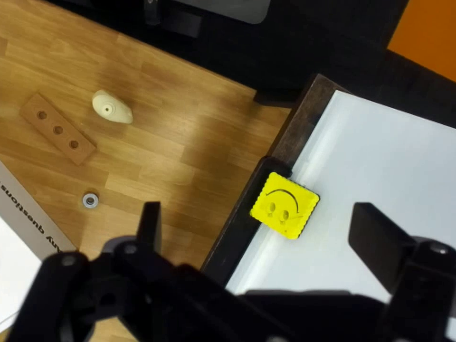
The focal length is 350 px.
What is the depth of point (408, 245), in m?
0.123
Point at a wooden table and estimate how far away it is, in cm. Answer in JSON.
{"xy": [173, 156], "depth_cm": 55.6}
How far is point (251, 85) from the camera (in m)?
1.267
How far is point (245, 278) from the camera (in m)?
0.384
